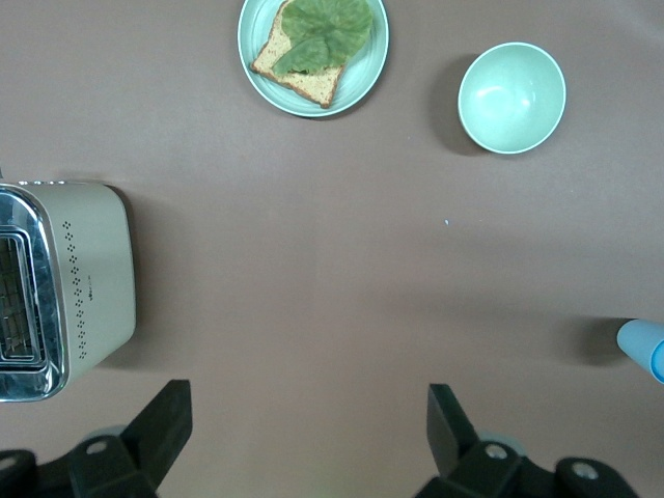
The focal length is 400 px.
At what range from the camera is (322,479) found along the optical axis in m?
0.667

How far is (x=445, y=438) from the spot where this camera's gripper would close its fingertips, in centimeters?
6.0

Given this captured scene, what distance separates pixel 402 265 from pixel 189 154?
0.351 meters

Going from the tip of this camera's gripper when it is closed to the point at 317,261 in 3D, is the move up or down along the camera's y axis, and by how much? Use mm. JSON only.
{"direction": "up", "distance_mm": 50}

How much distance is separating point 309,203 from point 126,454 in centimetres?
50.2

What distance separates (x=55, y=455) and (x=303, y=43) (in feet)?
2.509

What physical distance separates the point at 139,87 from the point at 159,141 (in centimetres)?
7.8

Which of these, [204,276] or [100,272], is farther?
[204,276]

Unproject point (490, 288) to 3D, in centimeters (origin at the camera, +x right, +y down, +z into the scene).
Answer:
(23.3, 5.3, 60.3)

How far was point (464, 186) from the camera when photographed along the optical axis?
578 millimetres

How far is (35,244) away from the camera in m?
0.428

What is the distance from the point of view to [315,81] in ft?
1.756

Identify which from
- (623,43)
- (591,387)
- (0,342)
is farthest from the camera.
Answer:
(591,387)

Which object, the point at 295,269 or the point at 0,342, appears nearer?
the point at 0,342

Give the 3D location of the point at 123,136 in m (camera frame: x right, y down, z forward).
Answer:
(-0.306, -0.170, 0.578)

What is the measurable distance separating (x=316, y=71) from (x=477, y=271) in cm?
36.4

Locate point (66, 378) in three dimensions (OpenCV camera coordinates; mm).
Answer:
(-314, 146, 467)

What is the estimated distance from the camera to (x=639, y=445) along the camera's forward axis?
0.640 m

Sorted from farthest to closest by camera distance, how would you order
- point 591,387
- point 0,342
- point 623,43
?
point 591,387, point 623,43, point 0,342

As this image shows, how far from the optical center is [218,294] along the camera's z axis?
615 mm

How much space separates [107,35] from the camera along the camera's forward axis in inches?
21.82

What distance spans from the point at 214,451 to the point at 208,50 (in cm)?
62.2

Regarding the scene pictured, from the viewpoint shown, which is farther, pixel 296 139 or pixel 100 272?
pixel 296 139

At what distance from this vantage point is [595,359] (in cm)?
61.8

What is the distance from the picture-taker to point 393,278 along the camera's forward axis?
0.604 meters

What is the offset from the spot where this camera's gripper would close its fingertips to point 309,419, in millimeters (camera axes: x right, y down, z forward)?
(-31, 207, 484)

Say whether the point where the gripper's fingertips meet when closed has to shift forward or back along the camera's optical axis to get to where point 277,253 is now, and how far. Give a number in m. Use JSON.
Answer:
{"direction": "forward", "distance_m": 0.438}
